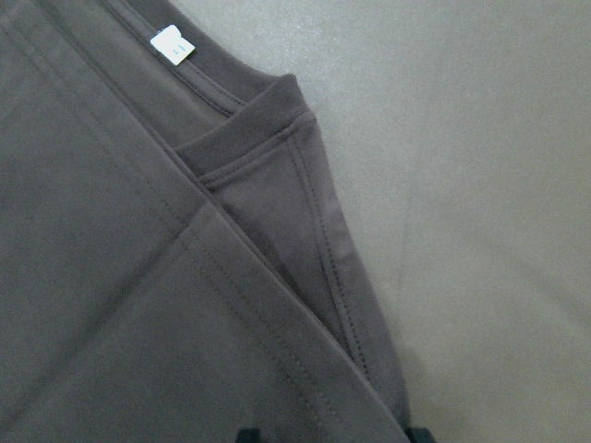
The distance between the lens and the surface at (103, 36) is 20.0 cm.
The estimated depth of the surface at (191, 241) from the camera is 17.1 cm.
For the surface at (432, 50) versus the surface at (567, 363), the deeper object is the surface at (432, 50).
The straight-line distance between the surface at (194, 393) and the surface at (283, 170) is 9.2 cm.
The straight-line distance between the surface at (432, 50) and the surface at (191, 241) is 12.4 cm.
